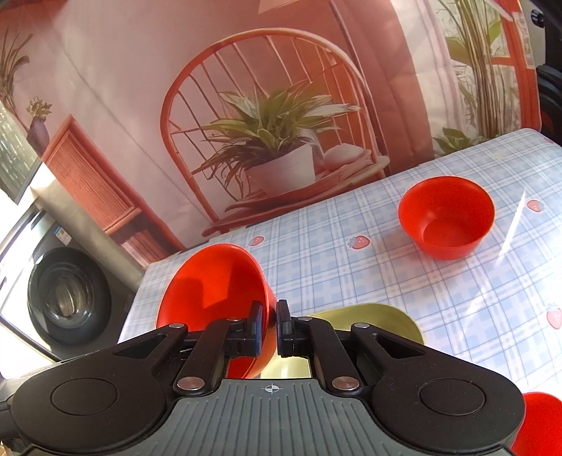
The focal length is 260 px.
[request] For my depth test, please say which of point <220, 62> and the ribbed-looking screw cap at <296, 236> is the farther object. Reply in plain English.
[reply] I can't tell, because I don't see any ribbed-looking screw cap.
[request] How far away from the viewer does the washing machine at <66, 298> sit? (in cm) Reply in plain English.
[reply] That's 102.6 cm.
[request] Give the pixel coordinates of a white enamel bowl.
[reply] I can't answer that: there isn't a white enamel bowl in the photo.
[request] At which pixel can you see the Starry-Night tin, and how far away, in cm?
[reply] I'd need a view that shows the Starry-Night tin, and this one doesn't.
